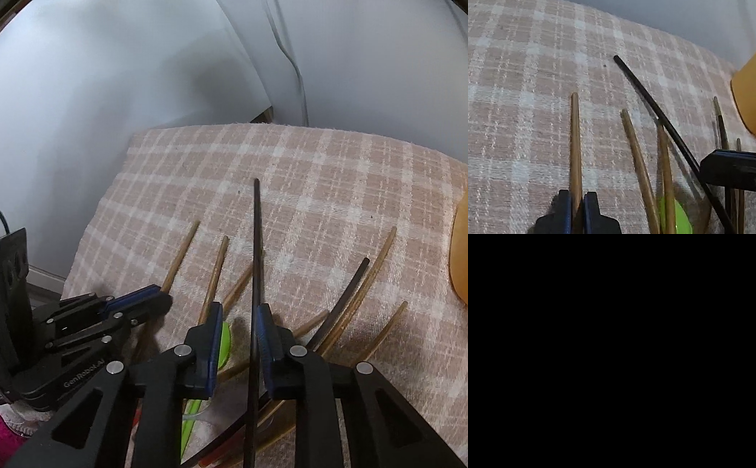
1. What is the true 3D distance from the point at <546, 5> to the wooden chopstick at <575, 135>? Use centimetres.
It's about 12.6 cm.
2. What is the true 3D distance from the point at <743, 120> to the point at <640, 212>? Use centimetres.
It's about 18.6 cm.
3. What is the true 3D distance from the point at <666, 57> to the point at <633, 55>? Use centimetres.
It's about 3.8 cm.
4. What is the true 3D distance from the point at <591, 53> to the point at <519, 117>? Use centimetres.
It's about 7.6 cm.
